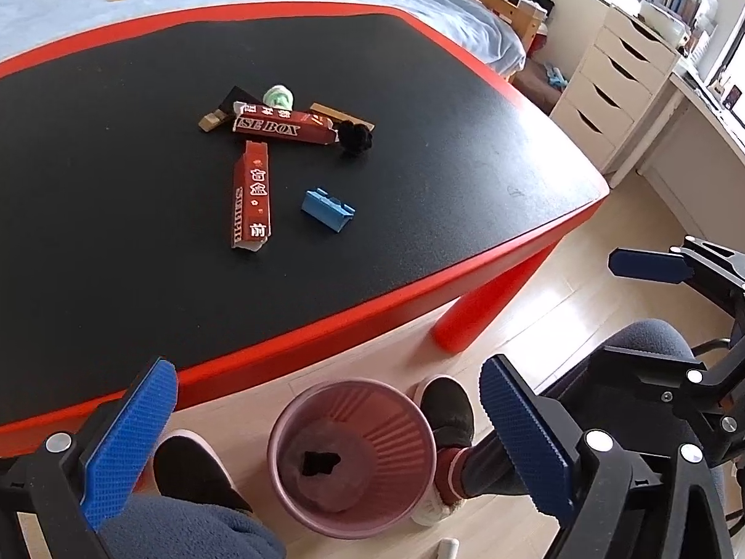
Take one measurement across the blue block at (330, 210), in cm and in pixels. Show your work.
Real size ≈ 3.5 cm
Opposite edges: (305, 194), (347, 221)
Size in the image = √((347 - 305)² + (221 - 194)²) = 50 px
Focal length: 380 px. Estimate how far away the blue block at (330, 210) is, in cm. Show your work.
Depth = focal length · real size / size in the image = 380 · 3.5 / 50 = 26.6 cm
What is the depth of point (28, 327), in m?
0.177
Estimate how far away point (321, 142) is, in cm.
30.6
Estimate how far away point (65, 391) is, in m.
0.164
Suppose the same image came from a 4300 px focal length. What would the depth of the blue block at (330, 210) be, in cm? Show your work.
Depth = focal length · real size / size in the image = 4300 · 3.5 / 50 = 301.0 cm
